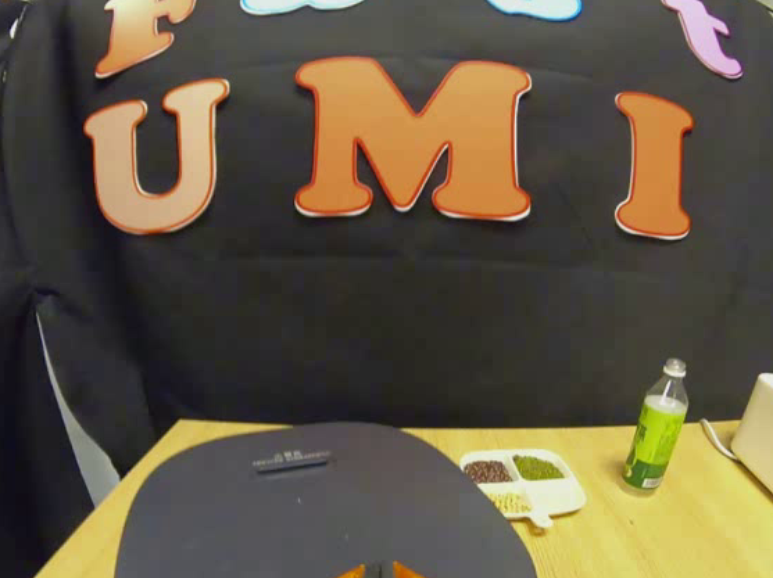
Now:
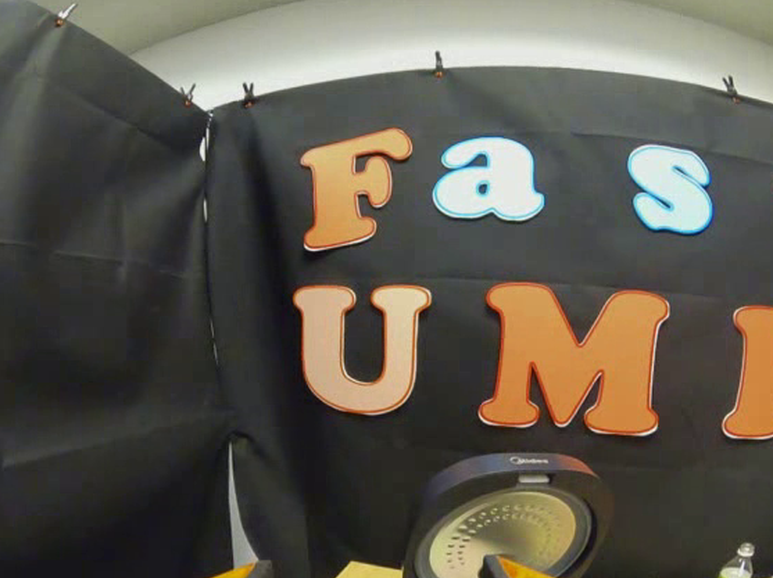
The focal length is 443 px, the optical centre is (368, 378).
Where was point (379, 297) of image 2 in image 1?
[172, 99]
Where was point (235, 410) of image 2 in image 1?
[34, 265]
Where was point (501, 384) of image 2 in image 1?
[320, 166]
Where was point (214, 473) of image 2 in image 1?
[19, 344]
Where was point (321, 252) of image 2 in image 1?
[113, 76]
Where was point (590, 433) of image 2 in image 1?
[442, 217]
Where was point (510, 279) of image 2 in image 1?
[325, 56]
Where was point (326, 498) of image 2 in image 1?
[147, 351]
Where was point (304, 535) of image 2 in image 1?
[142, 402]
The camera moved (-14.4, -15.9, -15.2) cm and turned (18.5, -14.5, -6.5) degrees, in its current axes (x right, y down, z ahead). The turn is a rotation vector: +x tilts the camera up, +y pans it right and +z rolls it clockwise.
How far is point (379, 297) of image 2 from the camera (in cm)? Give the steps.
In image 1: (172, 99)
Lens distortion: too large to triangulate
Estimated depth: about 94.8 cm
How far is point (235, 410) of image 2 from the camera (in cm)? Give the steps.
In image 1: (34, 265)
Lens distortion: too large to triangulate
Estimated depth: about 114.2 cm
